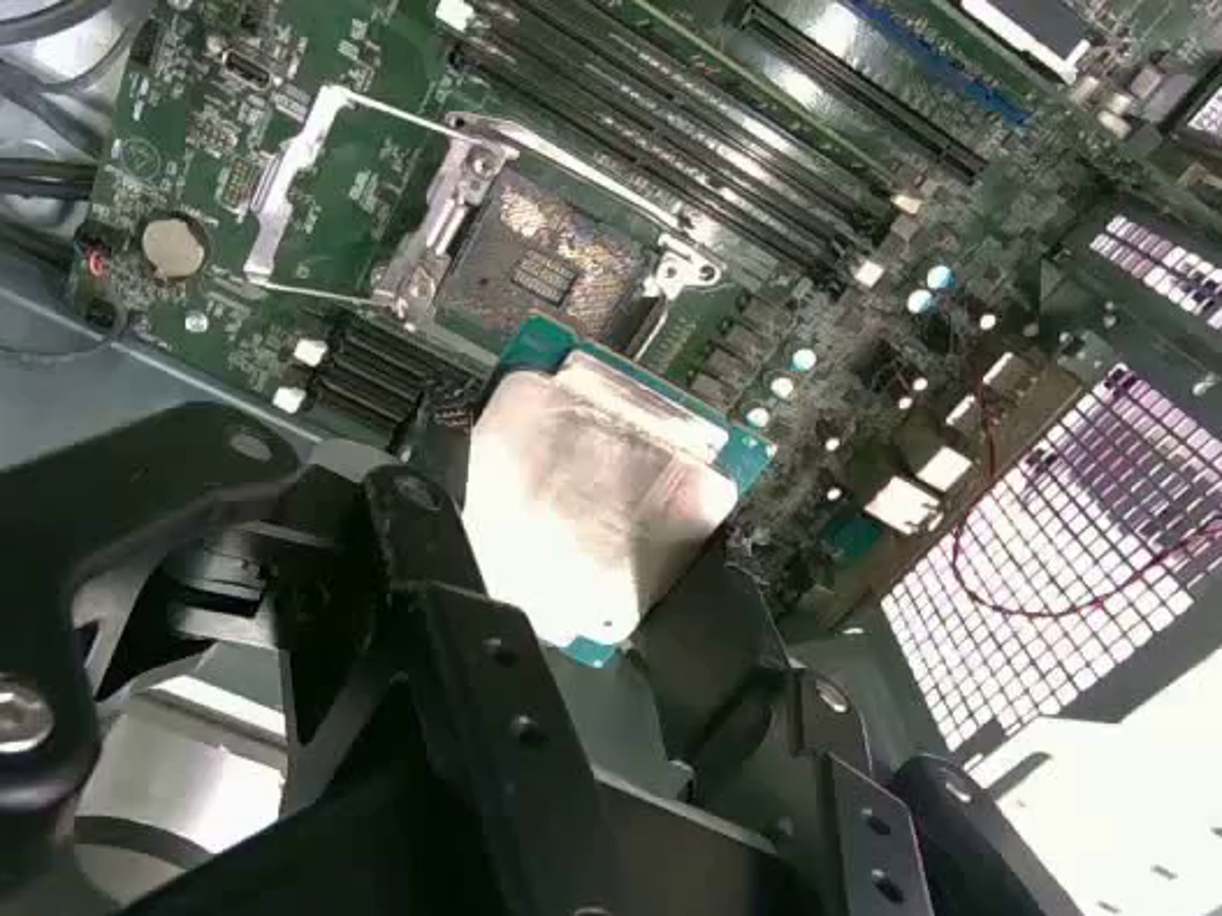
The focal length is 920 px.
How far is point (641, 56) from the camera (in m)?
0.27
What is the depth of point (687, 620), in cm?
14.1
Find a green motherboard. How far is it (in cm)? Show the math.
Pixel: (805, 207)
Edge pixels: (77, 303), (1042, 303)
Apparent span = 1042 - 77 = 965 px
Actual span ≈ 33.2 cm
Depth = focal length × actual span / apparent span = 920 × 33.2 / 965 = 31.7 cm
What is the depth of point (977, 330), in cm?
31.3
